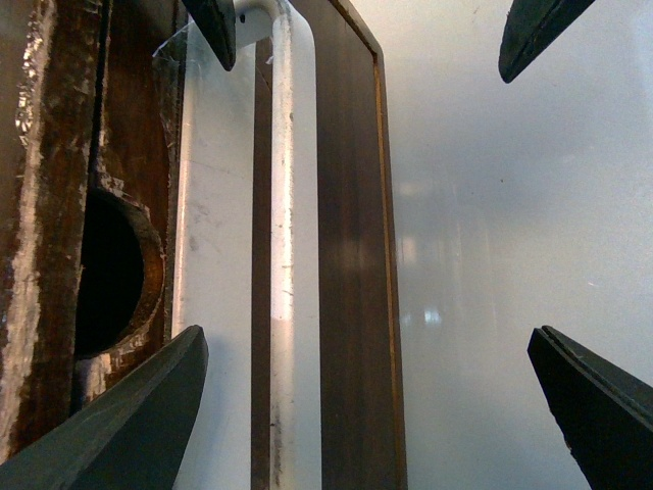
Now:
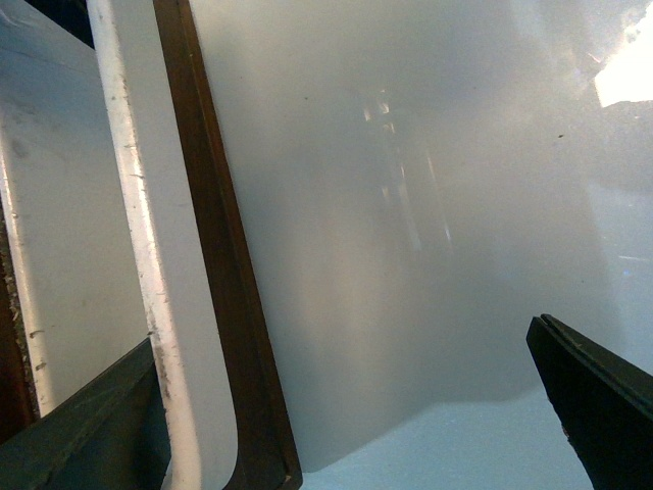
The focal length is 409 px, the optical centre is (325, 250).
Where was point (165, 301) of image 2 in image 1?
moved
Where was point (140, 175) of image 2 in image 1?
moved
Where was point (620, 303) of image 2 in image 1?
out of view
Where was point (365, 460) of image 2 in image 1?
out of view
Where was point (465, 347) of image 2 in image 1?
out of view
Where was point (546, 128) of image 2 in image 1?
out of view
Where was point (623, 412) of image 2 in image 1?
on the gripper
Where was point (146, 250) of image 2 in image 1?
moved
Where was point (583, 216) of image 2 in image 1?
out of view
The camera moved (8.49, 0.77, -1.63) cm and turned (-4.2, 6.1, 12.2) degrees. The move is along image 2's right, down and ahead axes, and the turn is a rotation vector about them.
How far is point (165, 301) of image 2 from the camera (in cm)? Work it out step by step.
Same point in image 1: it moved, so can't triangulate
Depth ≈ 7.6 cm
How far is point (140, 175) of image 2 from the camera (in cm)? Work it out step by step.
Same point in image 1: it moved, so can't triangulate
Depth ≈ 7.6 cm
